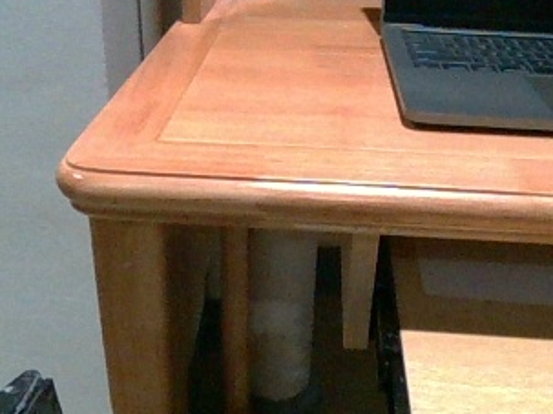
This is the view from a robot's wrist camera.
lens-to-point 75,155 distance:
0.368 meters
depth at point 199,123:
0.413 meters
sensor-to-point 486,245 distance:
0.454 meters
